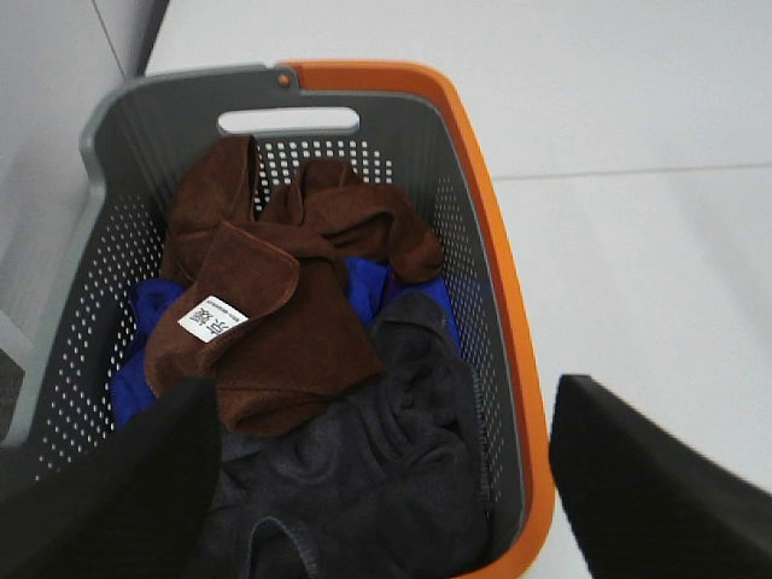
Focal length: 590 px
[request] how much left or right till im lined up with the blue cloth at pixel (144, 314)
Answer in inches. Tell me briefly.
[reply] My estimate is 6.6 inches to the left.
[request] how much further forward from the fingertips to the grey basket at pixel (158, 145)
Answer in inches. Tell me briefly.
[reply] 15.0 inches forward.
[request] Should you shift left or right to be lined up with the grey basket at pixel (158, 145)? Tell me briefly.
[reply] For the grey basket at pixel (158, 145), it's left.
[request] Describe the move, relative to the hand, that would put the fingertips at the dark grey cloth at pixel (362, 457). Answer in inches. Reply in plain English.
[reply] 0.4 inches to the left, 6.8 inches down and 8.0 inches forward to reach the dark grey cloth at pixel (362, 457).
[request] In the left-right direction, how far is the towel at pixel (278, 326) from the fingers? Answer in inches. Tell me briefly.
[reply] For the towel at pixel (278, 326): 2.5 inches to the left.
